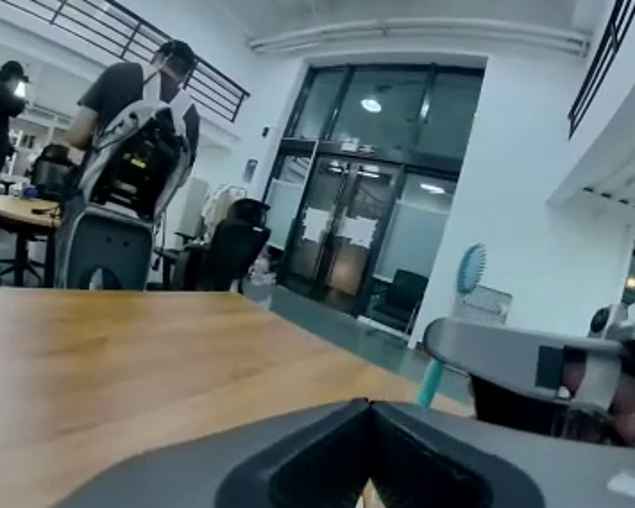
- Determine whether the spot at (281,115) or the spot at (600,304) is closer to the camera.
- In this photo, of the spot at (281,115) and the spot at (600,304), the one closer to the camera is the spot at (600,304).
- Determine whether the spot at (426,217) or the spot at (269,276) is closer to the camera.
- In this photo, of the spot at (426,217) and the spot at (269,276), the one closer to the camera is the spot at (426,217).
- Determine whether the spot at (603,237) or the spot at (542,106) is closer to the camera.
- In this photo, of the spot at (603,237) and the spot at (542,106), the one closer to the camera is the spot at (603,237).
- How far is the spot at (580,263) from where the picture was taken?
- The spot at (580,263) sits 2.29 meters from the camera.
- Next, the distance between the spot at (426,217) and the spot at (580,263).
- The actual distance between the spot at (426,217) and the spot at (580,263) is close to 2.18 meters.
